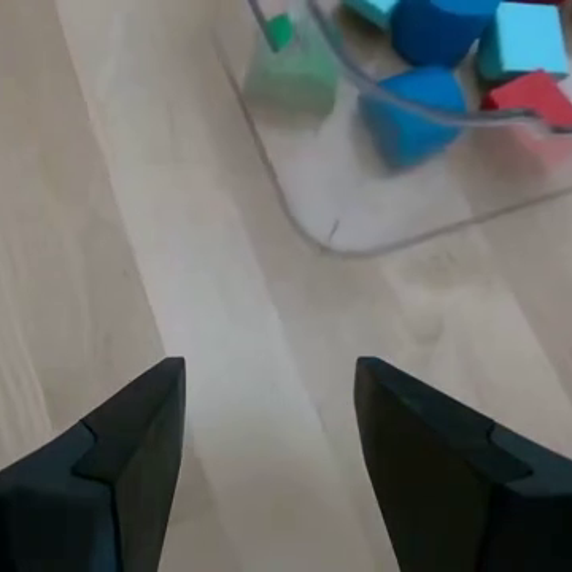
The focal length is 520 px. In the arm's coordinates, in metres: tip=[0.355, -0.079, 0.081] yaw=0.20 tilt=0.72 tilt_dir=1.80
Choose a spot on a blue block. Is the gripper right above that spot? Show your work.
Blue block: at (521, 48)
Spot straight below the gripper: (256, 423)
Offset right in the picture ≈ 0.116 m
Offset up in the picture ≈ 0.153 m
Picture right, in the arm's axes = (cos(yaw), sin(yaw)) = (cos(0.20), sin(0.20)) = (0.980, 0.199)
Picture up, in the arm's axes = (-sin(yaw), cos(yaw)) = (-0.199, 0.980)
Move = offset right · picture right + offset up · picture up = 0.116 · (0.980, 0.199) + 0.153 · (-0.199, 0.980) = (0.083, 0.173) m
New position = tip + move = (0.355, -0.079) + (0.083, 0.173) = (0.438, 0.094) m
Distance to move = √(0.083² + 0.173²) = 0.192 m
Lined up (within 0.02 m)? 0.192 ≥ 0.02, so no
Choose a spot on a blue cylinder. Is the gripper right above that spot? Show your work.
Blue cylinder: at (439, 26)
Spot straight below the gripper: (256, 423)
Offset right in the picture ≈ 0.079 m
Offset up in the picture ≈ 0.160 m
Picture right, in the arm's axes = (cos(yaw), sin(yaw)) = (cos(0.20), sin(0.20)) = (0.980, 0.199)
Picture up, in the arm's axes = (-sin(yaw), cos(yaw)) = (-0.199, 0.980)
Move = offset right · picture right + offset up · picture up = 0.079 · (0.980, 0.199) + 0.160 · (-0.199, 0.980) = (0.046, 0.173) m
New position = tip + move = (0.355, -0.079) + (0.046, 0.173) = (0.401, 0.094) m
Distance to move = √(0.046² + 0.173²) = 0.179 m
Lined up (within 0.02 m)? 0.179 ≥ 0.02, so no
